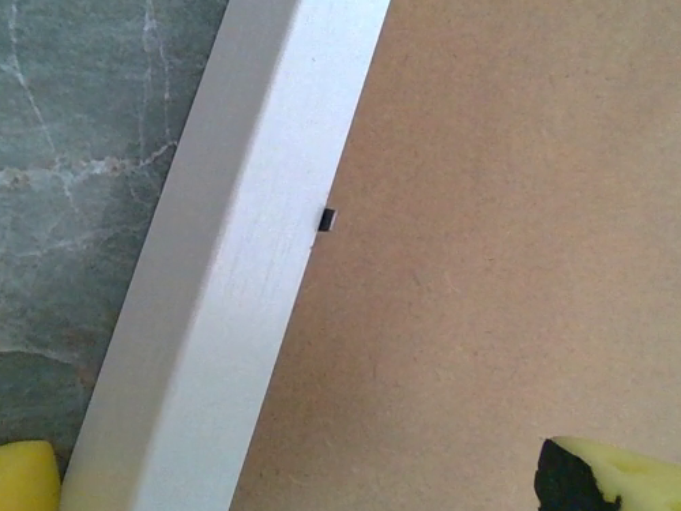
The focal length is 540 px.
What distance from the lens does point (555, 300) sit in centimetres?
17.5

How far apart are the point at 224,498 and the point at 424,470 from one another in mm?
87

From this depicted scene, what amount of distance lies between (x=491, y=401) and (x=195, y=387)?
0.368 feet

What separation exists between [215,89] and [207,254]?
3.3 cm

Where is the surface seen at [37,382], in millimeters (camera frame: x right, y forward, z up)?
(-51, 85, -21)

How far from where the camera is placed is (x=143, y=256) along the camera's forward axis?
9.3 centimetres

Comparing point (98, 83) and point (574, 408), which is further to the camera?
point (574, 408)

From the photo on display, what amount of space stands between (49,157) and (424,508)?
0.439ft

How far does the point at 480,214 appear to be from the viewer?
0.496ft

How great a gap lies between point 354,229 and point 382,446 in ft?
0.19

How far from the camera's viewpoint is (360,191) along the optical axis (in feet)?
0.41

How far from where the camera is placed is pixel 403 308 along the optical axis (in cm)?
13.5

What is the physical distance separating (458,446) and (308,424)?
0.06 m

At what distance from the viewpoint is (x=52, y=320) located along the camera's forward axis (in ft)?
0.28

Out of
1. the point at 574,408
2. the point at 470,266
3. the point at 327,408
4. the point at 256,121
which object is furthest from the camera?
the point at 574,408

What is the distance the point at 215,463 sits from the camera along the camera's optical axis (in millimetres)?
79

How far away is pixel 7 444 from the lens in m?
0.08

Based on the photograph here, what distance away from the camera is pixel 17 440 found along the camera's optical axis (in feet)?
0.28

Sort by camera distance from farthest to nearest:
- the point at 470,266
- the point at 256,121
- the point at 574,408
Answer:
1. the point at 574,408
2. the point at 470,266
3. the point at 256,121

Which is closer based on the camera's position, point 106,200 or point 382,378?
point 106,200

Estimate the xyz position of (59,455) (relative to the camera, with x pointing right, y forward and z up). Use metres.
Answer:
(-0.049, 0.089, -0.035)

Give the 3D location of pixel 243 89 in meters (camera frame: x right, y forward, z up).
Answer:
(-0.016, 0.086, 0.027)

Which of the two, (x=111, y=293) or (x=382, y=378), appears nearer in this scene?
(x=111, y=293)
